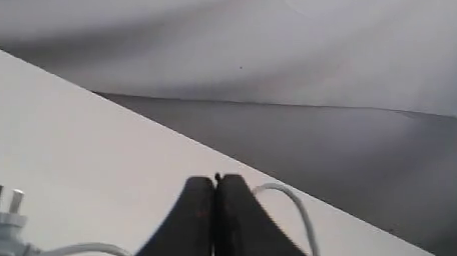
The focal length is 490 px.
<question>In the direction the gripper is pointing, how far off is the plug at pixel (1, 217)?
Options: 30 mm | 212 mm | 57 mm | 110 mm</question>
<answer>212 mm</answer>
<question>Is the plug at pixel (1, 217) positioned to the left or right of the gripper in this frame?
Options: right | left</question>
<answer>left</answer>
